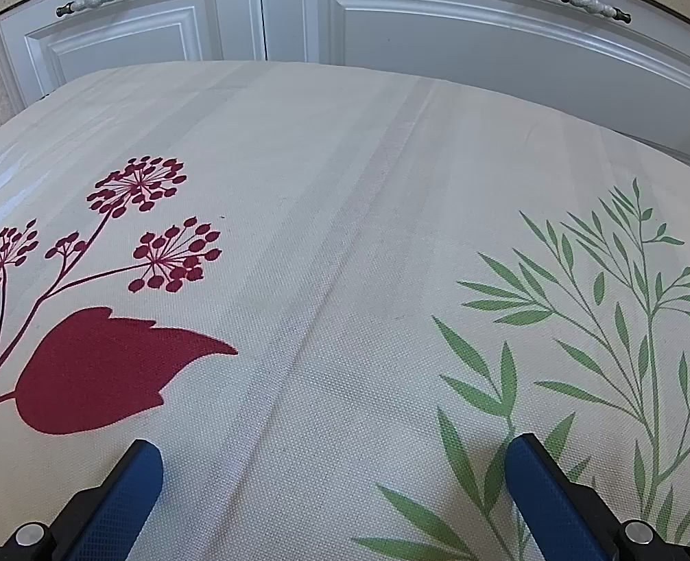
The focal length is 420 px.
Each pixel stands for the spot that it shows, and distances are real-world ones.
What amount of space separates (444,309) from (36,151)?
0.298m

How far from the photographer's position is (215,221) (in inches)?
6.80

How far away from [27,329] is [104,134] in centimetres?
16.7

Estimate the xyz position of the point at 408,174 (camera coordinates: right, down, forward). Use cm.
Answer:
(3.0, -5.1, 19.7)

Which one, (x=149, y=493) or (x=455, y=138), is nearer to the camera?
(x=149, y=493)

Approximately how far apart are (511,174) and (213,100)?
0.199 metres

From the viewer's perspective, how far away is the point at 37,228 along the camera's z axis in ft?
0.577

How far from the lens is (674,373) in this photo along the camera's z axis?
0.123 m

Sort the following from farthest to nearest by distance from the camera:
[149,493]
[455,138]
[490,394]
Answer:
1. [455,138]
2. [490,394]
3. [149,493]

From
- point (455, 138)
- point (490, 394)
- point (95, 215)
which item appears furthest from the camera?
point (455, 138)

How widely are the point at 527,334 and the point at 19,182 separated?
29.8 centimetres

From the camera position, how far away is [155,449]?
98 mm

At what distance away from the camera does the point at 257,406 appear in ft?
0.379

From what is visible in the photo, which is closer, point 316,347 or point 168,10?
point 316,347

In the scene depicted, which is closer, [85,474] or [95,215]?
[85,474]

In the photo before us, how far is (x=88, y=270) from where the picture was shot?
0.154m

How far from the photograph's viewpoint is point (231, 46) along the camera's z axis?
0.446m

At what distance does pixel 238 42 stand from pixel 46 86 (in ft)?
0.947

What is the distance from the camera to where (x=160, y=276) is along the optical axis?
151 mm

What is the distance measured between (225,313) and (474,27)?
1.548 feet

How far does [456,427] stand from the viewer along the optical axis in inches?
4.39

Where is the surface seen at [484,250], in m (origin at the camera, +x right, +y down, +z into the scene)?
(0.056, -0.013, 0.162)

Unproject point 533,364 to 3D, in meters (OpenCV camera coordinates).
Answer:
(0.062, 0.026, 0.126)
